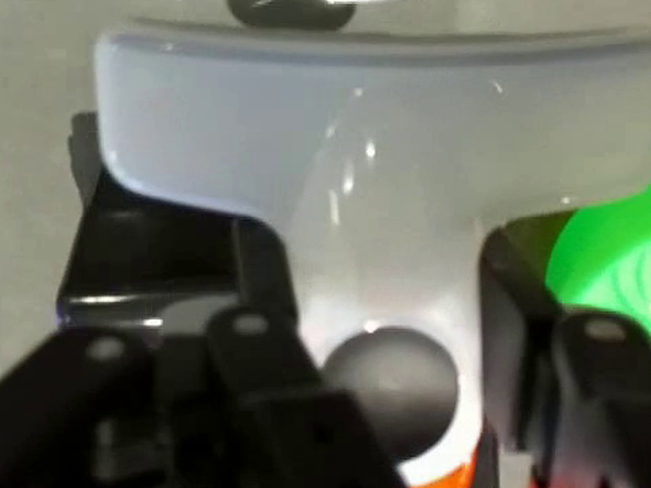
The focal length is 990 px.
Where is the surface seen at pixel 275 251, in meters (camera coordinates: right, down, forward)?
(-0.008, 0.001, 0.153)

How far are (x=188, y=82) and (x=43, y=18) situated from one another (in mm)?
137

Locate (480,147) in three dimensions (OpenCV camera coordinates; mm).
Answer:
(24, -15, 158)

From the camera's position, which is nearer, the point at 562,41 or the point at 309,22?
the point at 562,41

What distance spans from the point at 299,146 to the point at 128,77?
0.098ft

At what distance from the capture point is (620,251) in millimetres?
268

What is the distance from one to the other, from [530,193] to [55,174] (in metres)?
0.19

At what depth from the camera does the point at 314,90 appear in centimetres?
15.3

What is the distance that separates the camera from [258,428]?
0.325ft

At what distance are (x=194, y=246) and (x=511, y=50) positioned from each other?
0.369 feet

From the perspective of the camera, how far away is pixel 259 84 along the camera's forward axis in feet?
0.50

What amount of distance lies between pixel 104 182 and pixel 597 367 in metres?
0.17

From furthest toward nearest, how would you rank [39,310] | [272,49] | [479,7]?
[39,310]
[479,7]
[272,49]

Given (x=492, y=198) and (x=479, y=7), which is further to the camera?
(x=479, y=7)

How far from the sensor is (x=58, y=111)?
0.29 m

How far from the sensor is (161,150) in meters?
0.16

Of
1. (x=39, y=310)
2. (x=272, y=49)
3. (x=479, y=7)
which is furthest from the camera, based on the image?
(x=39, y=310)

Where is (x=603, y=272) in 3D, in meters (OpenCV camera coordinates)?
(0.071, 0.007, 0.271)

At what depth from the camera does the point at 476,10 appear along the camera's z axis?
0.886 ft

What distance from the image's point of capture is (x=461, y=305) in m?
0.16

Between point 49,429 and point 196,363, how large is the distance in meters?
0.03

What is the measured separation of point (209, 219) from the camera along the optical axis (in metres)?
0.25
